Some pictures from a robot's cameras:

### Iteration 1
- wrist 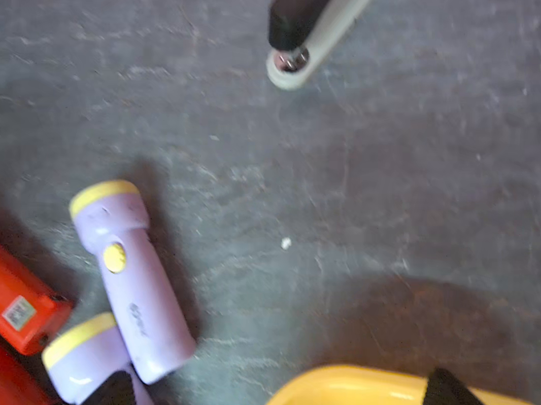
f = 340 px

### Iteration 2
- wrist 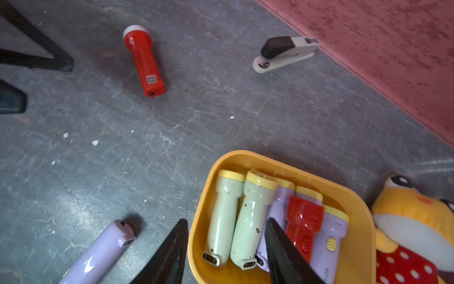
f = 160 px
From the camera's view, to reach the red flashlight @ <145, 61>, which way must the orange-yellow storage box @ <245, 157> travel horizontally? left
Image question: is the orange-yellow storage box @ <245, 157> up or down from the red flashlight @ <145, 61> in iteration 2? down
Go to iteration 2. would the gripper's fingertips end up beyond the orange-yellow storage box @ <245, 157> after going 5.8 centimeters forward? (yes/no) No.
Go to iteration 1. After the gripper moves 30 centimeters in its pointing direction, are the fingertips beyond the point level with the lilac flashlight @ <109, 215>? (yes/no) Yes.
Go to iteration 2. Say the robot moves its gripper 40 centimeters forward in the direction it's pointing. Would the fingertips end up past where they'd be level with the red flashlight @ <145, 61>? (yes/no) Yes.
